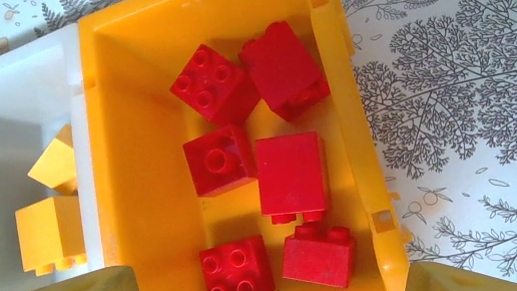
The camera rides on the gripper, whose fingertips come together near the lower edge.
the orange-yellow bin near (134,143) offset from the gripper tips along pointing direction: 4.1 in
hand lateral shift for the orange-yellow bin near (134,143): 2.6 in to the left
